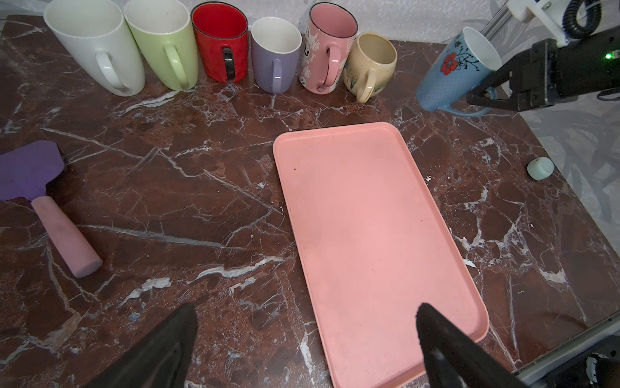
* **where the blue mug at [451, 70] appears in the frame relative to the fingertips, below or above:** above
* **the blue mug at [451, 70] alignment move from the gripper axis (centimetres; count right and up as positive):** 22, 10
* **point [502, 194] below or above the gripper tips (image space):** above
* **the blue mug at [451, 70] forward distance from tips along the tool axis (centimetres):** 31
